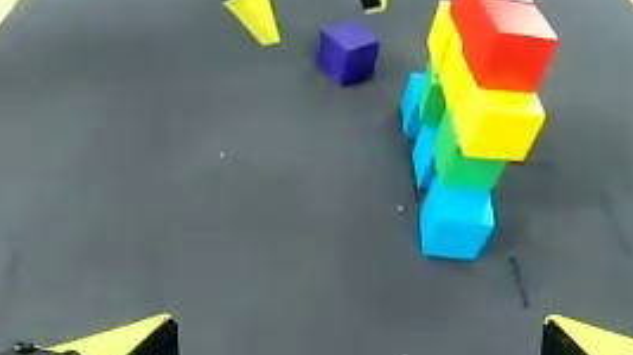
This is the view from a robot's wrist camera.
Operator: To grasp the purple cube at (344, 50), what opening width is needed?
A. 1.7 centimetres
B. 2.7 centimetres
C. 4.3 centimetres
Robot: C. 4.3 centimetres
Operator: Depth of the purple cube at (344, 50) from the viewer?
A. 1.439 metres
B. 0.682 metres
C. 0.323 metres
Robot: C. 0.323 metres
